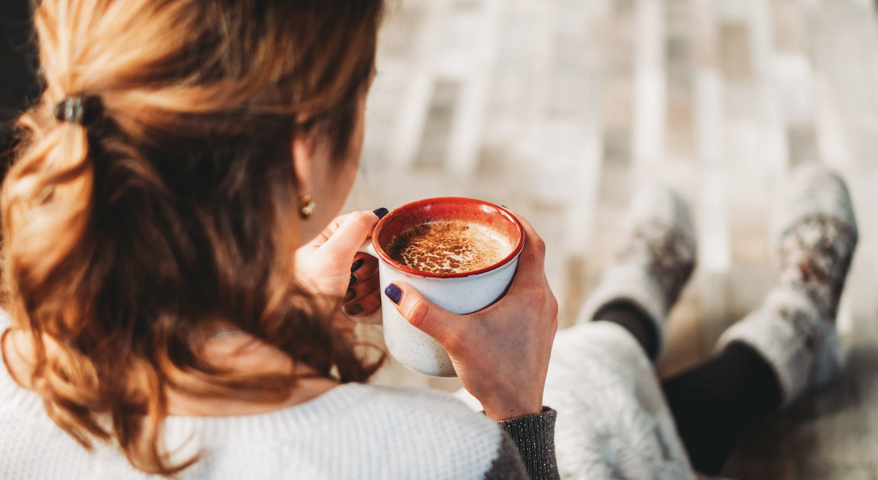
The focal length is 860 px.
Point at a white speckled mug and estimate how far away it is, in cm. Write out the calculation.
Position in the image: (440, 282)
Endpoints: (401, 361), (477, 200)
Apparent span = √((477 - 401)² + (361 - 200)²) = 178 px
Actual span ≈ 10.5 cm
Depth = focal length × actual span / apparent span = 860 × 10.5 / 178 = 50.7 cm
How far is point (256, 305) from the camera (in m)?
0.425
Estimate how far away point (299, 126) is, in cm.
41.6
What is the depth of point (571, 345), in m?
0.694
